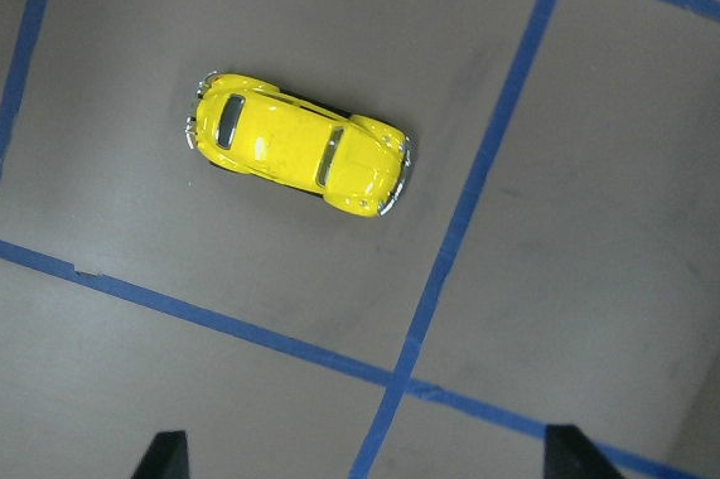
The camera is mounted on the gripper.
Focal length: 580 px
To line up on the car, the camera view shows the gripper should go up.
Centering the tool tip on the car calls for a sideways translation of 1.6 inches to the left.
